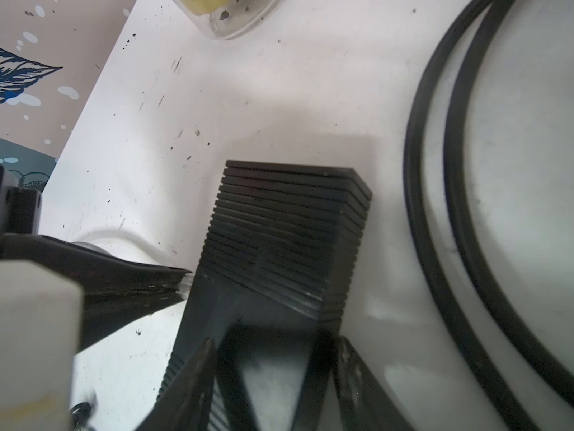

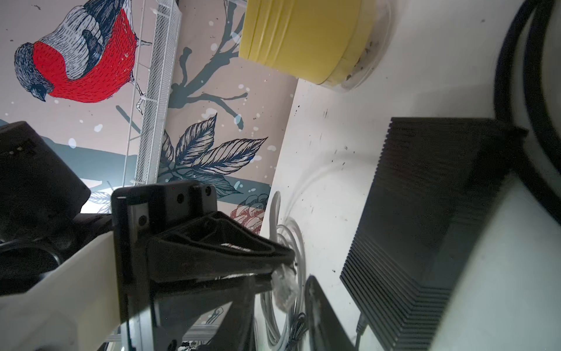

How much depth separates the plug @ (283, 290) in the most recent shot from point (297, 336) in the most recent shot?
About 6.9 inches.
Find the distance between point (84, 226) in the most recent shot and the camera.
Depth: 5.9 inches.
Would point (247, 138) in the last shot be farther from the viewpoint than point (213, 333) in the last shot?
No.
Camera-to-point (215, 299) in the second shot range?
I'd say 4.4 inches.
